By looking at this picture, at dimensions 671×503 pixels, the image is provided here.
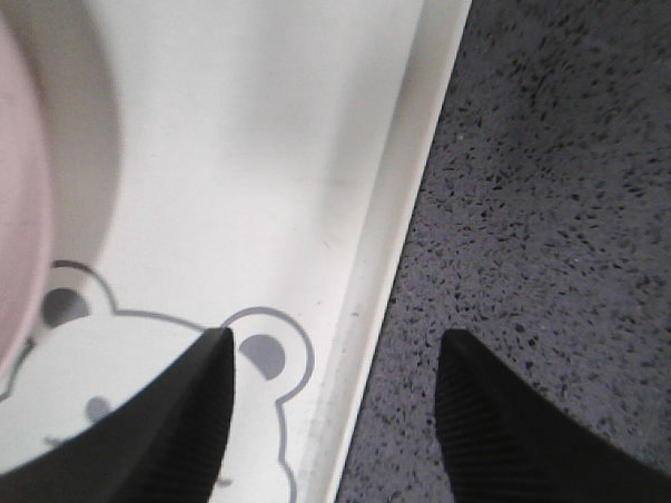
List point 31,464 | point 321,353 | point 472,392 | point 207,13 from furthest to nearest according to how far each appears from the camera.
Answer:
point 321,353
point 207,13
point 472,392
point 31,464

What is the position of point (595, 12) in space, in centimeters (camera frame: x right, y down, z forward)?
(8.0, -7.4, 16.9)

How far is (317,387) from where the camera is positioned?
19.9 cm

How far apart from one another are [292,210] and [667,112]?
12.4cm

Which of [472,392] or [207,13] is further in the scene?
[207,13]

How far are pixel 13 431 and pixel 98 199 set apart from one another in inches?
3.66

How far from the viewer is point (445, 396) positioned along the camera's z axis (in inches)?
4.44

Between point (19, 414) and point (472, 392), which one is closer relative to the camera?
point (472, 392)

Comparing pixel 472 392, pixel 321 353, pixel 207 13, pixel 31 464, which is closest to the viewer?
pixel 31 464

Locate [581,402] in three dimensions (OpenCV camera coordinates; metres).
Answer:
(0.084, 0.051, 0.191)

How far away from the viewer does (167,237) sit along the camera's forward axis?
18.8 centimetres

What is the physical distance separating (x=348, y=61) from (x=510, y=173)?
2.50 inches

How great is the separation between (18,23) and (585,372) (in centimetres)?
21.5

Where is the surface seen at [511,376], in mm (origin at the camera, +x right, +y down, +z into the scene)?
(31, 22, 97)

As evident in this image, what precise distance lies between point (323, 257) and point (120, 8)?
0.101m

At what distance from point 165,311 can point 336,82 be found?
0.097 meters

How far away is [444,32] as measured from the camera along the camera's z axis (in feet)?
0.564

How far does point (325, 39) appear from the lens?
175 mm

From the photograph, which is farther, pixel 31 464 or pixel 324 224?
pixel 324 224

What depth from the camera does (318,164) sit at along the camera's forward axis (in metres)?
0.183

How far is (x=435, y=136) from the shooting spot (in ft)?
0.582

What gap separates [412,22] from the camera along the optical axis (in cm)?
17.2

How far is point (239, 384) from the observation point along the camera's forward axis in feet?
0.656
